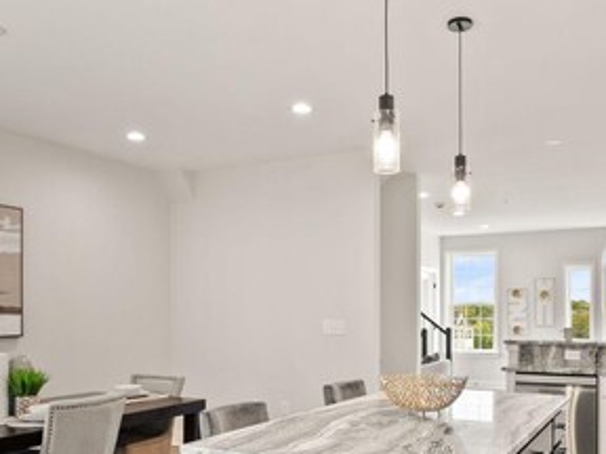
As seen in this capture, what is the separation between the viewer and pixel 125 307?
19.1ft

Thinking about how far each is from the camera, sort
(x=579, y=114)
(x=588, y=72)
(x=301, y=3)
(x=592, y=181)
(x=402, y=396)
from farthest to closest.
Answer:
1. (x=592, y=181)
2. (x=579, y=114)
3. (x=588, y=72)
4. (x=301, y=3)
5. (x=402, y=396)

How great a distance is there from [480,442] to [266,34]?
2236 millimetres

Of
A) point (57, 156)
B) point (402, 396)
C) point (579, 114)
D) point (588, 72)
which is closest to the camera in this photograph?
point (402, 396)

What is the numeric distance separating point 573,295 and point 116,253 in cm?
741

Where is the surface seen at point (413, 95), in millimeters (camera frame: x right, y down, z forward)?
(716, -814, 4020)

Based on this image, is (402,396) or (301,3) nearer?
(402,396)

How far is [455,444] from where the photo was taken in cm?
184

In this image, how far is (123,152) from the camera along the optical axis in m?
5.63

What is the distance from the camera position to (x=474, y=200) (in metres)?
7.49

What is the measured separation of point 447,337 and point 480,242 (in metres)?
1.98

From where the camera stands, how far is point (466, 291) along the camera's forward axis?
35.8 feet

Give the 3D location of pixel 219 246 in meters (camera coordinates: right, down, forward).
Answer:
(-0.76, 0.22, 6.11)

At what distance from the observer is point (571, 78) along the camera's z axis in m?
3.61

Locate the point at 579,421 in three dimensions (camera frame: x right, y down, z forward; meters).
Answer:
(2.05, 1.44, 4.29)

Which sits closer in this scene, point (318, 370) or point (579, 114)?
point (579, 114)

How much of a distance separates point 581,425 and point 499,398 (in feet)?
6.14

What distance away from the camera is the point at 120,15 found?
311 cm

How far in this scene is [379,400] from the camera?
9.44 feet

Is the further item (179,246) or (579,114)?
(179,246)

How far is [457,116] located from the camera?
14.4ft

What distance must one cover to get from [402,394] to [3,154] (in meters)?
3.92

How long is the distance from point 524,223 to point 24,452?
7.77m
